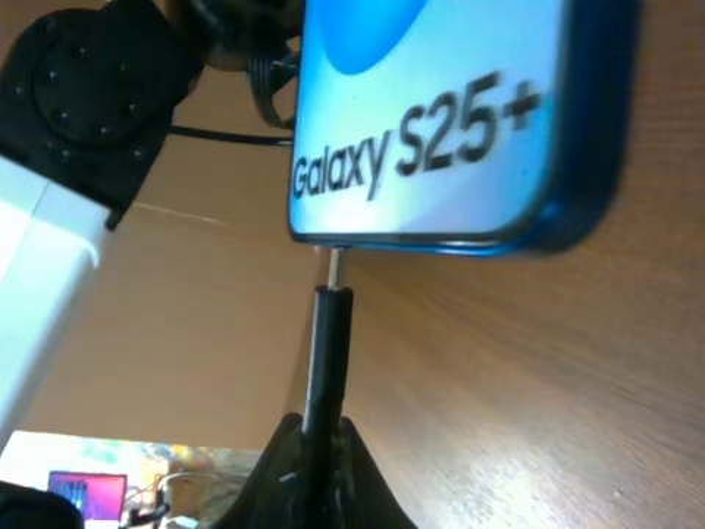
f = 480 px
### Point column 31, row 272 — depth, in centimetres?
I'd say 17.9 centimetres.

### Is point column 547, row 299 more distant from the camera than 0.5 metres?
No.

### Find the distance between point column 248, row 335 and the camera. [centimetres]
81.8 centimetres or so.

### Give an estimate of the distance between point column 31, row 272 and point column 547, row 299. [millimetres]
It comes to 334 millimetres.

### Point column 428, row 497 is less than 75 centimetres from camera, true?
Yes.

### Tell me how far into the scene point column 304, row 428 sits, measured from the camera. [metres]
Roughly 0.082 metres from the viewpoint.

